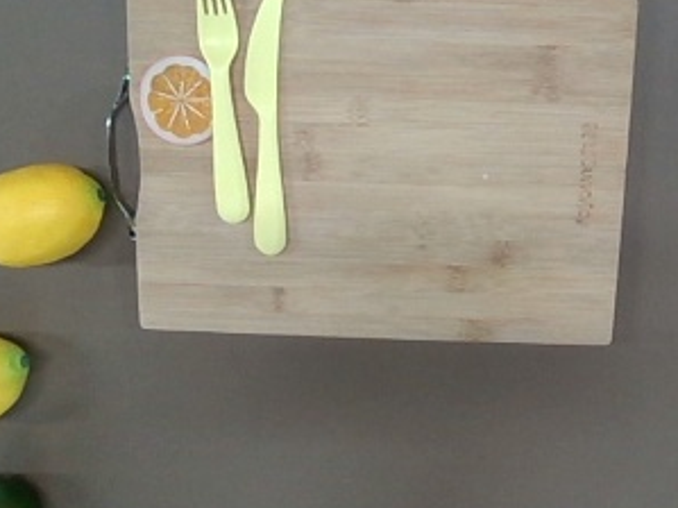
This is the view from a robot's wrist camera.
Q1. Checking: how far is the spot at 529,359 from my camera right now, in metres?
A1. 0.621 metres

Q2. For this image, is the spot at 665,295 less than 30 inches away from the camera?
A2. Yes

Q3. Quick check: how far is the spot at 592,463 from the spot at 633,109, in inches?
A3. 10.2 inches

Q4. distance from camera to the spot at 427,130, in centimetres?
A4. 57.5 centimetres

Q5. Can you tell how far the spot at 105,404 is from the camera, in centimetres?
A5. 66.5 centimetres

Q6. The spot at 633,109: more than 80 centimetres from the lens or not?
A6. No

